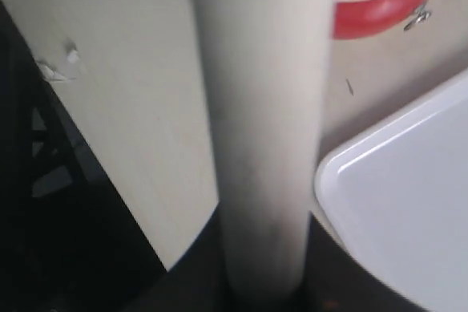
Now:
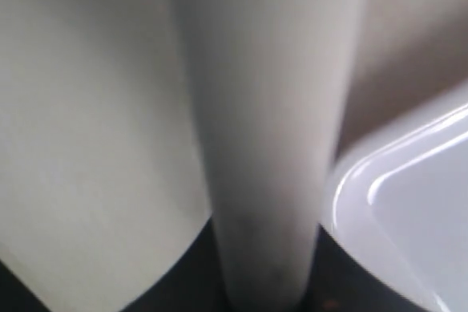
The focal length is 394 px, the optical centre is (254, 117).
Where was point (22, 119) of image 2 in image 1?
[178, 142]
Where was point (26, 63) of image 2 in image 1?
[189, 116]
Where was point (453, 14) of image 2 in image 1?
[367, 103]
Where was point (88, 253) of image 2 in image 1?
[194, 217]
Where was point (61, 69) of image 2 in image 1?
[205, 119]
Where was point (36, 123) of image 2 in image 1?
[185, 144]
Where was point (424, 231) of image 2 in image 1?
[363, 197]
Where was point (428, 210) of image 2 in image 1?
[364, 187]
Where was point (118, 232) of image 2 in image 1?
[213, 204]
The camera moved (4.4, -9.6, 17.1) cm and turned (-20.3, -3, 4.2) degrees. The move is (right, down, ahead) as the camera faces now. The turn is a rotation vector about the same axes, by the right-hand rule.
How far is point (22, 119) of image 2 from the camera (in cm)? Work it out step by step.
Match in image 1: (178, 142)
Lens distortion: small
With the camera's turn undone = (178, 142) rotated by (20.3, 3, -4.2) degrees = (194, 5)
Parallax in x = 194 - 22 = 172 px
Pixels from centre = 194 - 254 = -60 px
Depth = (focal length * move right - pixels from centre * move ahead) / parallax = (394 * 4.4 - (-60) * 17.1) / 172 = (1733.6 - (-1026)) / 172 = 2759.6 / 172 = 16.0 cm
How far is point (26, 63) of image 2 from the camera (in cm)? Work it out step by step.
Match in image 1: (189, 116)
Lens distortion: small
With the camera's turn undone = (189, 116) rotated by (20.3, 3, -4.2) degrees = (201, -25)
Parallax in x = 201 - 26 = 175 px
Pixels from centre = 201 - 254 = -53 px
Depth = (focal length * move right - pixels from centre * move ahead) / parallax = (394 * 4.4 - (-53) * 17.1) / 175 = (1733.6 - (-906.3)) / 175 = 2639.9 / 175 = 15.1 cm
